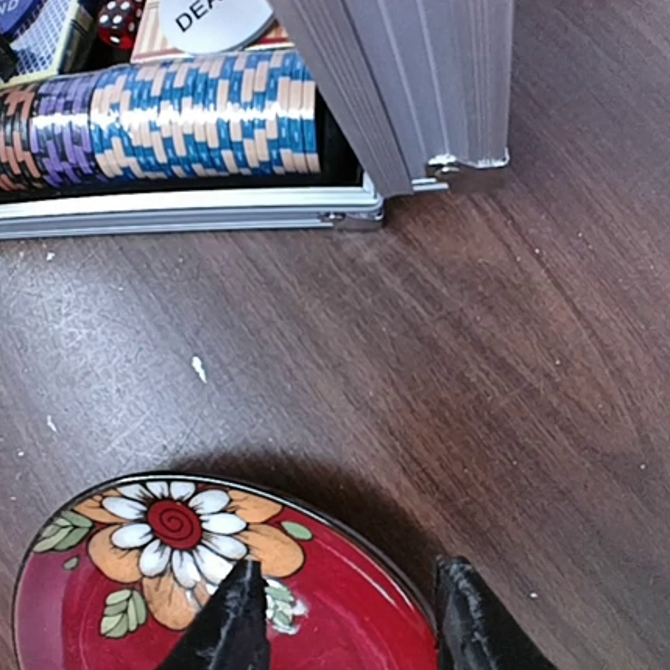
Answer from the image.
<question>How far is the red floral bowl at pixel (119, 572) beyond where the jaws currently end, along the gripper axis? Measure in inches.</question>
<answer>It's 1.6 in.</answer>
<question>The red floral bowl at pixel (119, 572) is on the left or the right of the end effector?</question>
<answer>left</answer>
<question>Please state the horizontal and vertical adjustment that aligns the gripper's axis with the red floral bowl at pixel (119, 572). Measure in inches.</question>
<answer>It's 3.1 in to the left and 2.4 in down in the gripper's frame.</answer>
